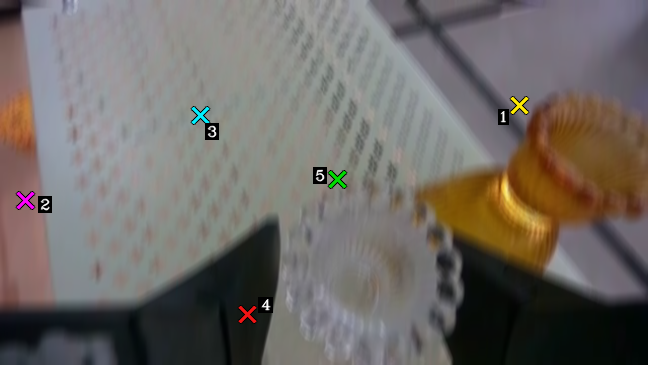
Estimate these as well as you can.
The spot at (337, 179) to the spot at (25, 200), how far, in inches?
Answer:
13 inches
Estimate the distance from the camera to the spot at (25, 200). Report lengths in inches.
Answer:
12 inches
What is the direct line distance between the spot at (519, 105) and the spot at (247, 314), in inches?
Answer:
72 inches
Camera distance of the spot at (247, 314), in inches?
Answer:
3 inches
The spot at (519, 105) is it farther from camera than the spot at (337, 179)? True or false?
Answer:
true
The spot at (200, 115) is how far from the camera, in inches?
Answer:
8 inches
